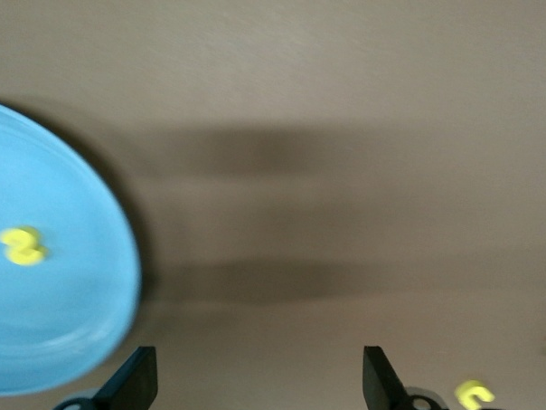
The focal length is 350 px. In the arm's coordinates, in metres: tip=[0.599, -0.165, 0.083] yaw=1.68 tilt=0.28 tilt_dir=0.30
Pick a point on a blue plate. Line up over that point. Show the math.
Blue plate: at (71, 298)
Spot straight below the gripper: (260, 265)
Error right in the picture ≈ -0.128 m
Error up in the picture ≈ -0.012 m
Picture right, in the arm's axes = (cos(yaw), sin(yaw)) = (cos(1.68), sin(1.68)) = (-0.109, 0.994)
Picture up, in the arm's axes = (-sin(yaw), cos(yaw)) = (-0.994, -0.109)
Move = error right × picture right + error up × picture up = -0.128 × (-0.109, 0.994) + (-0.012) × (-0.994, -0.109) = (0.026, -0.126) m
Goal = tip + move = (0.599, -0.165) + (0.026, -0.126) = (0.625, -0.291) m
Distance to move = √(0.026² + (-0.126)²) = 0.129 m
Lined up already (within 0.02 m)? 0.129 ≥ 0.02, so no
